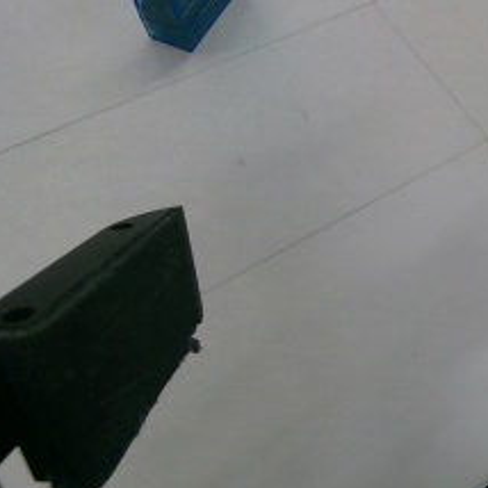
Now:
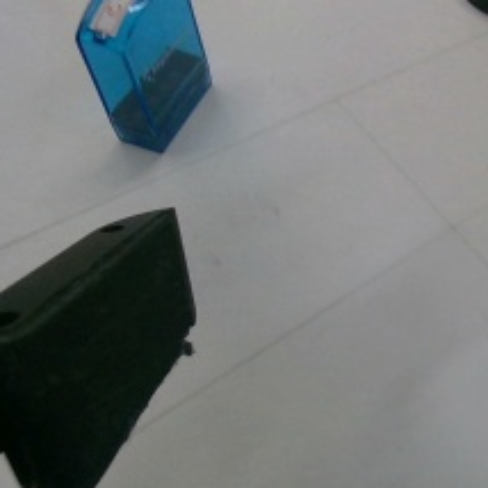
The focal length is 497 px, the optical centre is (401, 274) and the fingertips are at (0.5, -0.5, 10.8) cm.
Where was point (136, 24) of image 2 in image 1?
out of view
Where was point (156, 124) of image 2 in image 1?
[185, 19]
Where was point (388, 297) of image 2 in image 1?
[415, 206]
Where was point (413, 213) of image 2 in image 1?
[447, 122]
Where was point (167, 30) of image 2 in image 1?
out of view
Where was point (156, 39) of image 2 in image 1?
out of view
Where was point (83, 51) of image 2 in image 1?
out of view
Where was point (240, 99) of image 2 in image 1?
[273, 1]
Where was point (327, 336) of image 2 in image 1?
[349, 241]
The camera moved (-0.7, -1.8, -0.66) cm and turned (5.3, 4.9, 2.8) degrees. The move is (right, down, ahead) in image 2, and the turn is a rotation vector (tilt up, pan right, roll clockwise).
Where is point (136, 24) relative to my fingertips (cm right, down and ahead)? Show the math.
In image 1: out of view, so can't triangulate
Estimated depth ≈ 17.9 cm
Right of the camera ≈ -9.7 cm
Down from the camera ≈ -9.1 cm
Offset = (right, down, depth) - fingertips = (-9.7, -9.1, 17.9) - (0.5, -0.5, 10.8) = (-10.2, -8.6, 7.1) cm
Between the fingers? no
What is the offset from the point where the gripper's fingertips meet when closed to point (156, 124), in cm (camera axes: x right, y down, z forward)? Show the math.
In image 1: (185, 19)
Lens distortion: small
Without the rotation = (185, 19) rotated by (-5.3, -4.9, -2.8) degrees = (131, 77)
Shift in y = 77 - 124 = -47 px
Pixels from centre = 77 - 274 = -197 px
Depth = (focal length * move down - pixels from centre * move ahead) / shift = (497 * (-1.8) - (-197) * (-0.66)) / (-47) = (-894.6 - 130.02) / (-47) = -1024.62 / (-47) = 21.8 cm
Right of the camera = (x - centre x) * depth / focal length = (156 - 401) * 21.8 / 497 = -10.7 cm
Down from the camera = (y - centre y) * depth / focal length = (124 - 274) * 21.8 / 497 = -6.6 cm
Offset = (right, down, depth) - fingertips = (-10.7, -6.6, 21.8) - (0.5, -0.5, 10.8) = (-11.2, -6.1, 11.0) cm
Between the fingers? no
